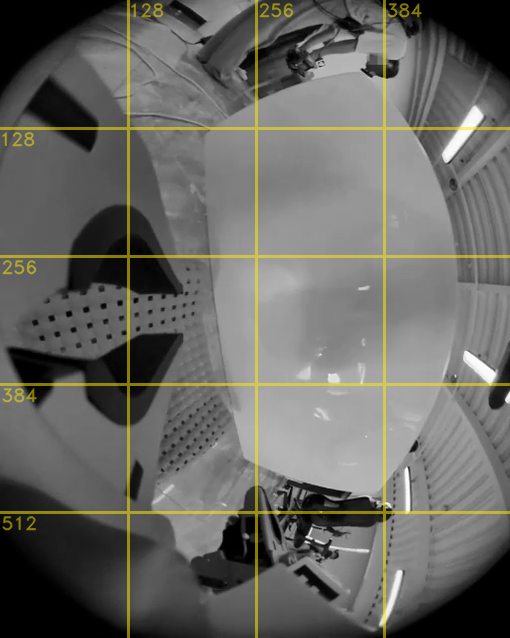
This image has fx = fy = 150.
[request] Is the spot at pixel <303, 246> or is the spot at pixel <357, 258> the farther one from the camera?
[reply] the spot at pixel <303, 246>
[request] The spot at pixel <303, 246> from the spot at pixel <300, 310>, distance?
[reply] 5.2 inches
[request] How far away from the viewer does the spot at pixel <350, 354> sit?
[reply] 10.8 inches
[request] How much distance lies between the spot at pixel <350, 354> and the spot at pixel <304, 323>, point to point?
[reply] 4.6 inches
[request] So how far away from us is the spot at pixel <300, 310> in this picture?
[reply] 12.2 inches
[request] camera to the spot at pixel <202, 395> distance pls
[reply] 14.5 inches
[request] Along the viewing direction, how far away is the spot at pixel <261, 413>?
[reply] 16.4 inches
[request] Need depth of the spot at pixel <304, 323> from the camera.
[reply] 12.2 inches
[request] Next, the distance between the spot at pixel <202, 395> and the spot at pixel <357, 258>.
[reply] 18.8 inches
